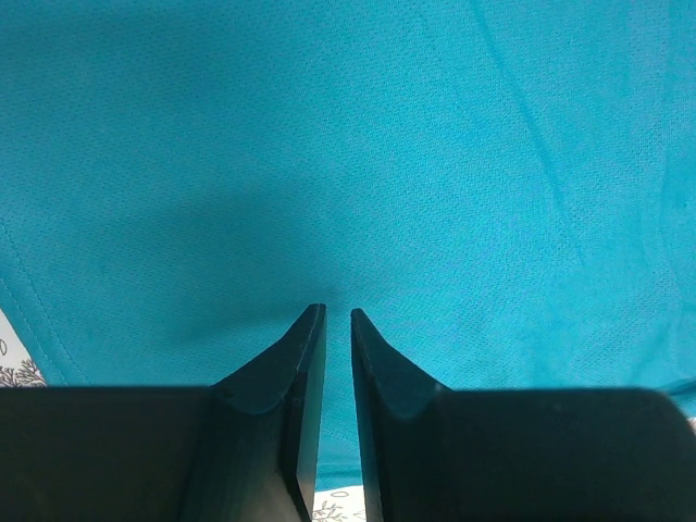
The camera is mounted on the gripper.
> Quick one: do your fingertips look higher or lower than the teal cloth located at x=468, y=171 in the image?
Lower.
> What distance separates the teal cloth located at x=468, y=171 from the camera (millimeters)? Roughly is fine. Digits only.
145
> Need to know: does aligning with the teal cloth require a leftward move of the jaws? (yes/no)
No.
